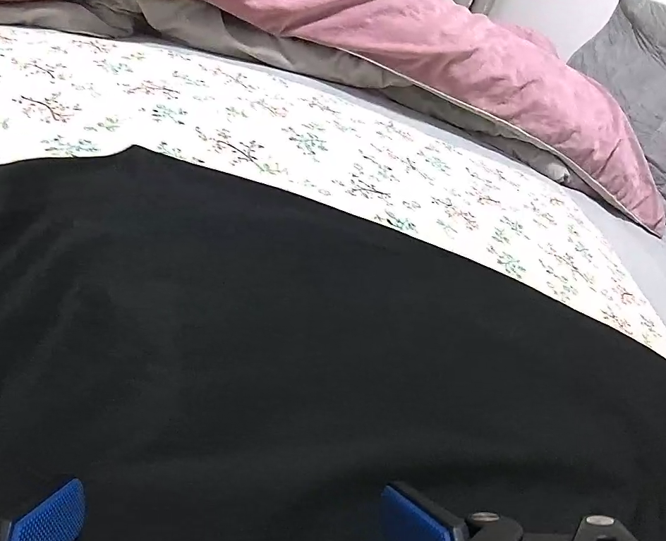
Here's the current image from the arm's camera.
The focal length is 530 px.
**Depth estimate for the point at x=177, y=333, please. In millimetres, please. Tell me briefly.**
The camera is 205 mm from the point at x=177, y=333.

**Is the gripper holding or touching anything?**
The gripper's fingers are apart with nothing visibly held between them, though they are over the black fabric and contact with it can't be confirmed.

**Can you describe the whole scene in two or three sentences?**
A large black cloth fills most of the foreground, lying over a white fabric printed with small sprigs in red, green and brown. Behind it are rumpled pink and greyish bedding, with more grey fabric at the upper right. Two blue-padded gripper fingers show at the bottom edge.

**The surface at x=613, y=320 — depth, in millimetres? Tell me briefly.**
Around 493 mm.

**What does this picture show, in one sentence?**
A robot's or hand-held gripper's view of a large piece of black fabric lying on a floral-patterned sheet, with pink and grey bedding behind it.

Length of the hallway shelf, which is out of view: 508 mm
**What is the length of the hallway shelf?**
The hallway shelf is 508 mm long.

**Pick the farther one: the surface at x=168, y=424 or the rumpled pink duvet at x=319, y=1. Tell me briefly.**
The rumpled pink duvet at x=319, y=1 is further.

